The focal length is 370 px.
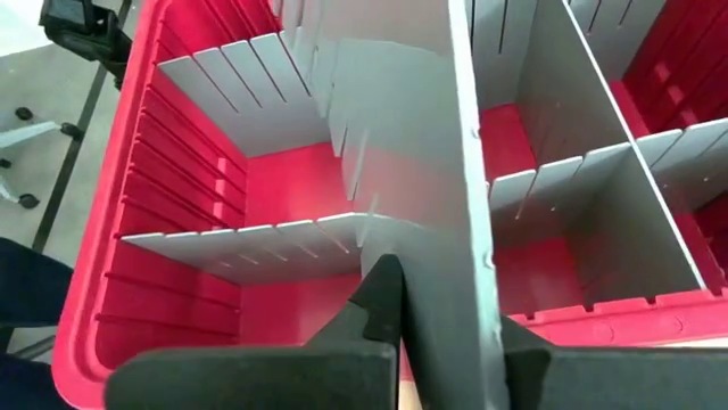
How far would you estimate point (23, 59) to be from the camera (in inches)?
84.04

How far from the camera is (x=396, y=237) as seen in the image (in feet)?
0.335

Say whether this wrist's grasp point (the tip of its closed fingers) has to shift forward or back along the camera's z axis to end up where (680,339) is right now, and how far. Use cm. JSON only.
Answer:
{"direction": "forward", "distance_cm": 6.0}

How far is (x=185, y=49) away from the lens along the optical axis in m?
0.367

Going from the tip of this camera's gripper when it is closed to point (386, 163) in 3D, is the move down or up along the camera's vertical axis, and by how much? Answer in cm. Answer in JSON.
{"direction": "up", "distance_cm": 3.1}

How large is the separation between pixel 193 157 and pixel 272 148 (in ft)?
0.363

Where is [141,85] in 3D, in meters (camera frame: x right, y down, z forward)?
(-0.198, -0.103, 0.314)

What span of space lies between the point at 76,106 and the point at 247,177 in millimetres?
1985

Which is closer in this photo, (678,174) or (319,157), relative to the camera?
(678,174)

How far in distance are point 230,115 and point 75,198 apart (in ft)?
5.347

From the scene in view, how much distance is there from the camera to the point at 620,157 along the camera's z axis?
233mm

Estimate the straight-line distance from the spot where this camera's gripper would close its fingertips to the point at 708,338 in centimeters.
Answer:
16.4

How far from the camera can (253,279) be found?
364 mm

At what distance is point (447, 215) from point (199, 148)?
364 mm

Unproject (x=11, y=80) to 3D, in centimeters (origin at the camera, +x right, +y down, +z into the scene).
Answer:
(-202.9, -70.7, 206.1)

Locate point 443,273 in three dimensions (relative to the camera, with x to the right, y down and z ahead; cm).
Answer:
(1.4, 1.3, 6.9)

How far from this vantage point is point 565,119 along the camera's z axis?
1.023 feet

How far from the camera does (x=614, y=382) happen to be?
0.115ft

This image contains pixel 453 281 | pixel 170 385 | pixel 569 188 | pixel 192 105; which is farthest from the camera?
pixel 192 105

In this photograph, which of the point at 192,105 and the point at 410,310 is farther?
the point at 192,105

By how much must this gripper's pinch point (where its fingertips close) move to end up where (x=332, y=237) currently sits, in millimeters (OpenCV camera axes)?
(-38, 5, 157)

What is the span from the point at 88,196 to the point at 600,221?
1.896 metres

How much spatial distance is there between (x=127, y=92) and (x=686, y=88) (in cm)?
50.0

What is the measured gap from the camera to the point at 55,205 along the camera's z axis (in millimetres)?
1579

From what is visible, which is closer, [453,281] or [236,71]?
[453,281]

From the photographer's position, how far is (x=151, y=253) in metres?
0.283

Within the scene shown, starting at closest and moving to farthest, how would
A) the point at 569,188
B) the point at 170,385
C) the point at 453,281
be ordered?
1. the point at 170,385
2. the point at 453,281
3. the point at 569,188
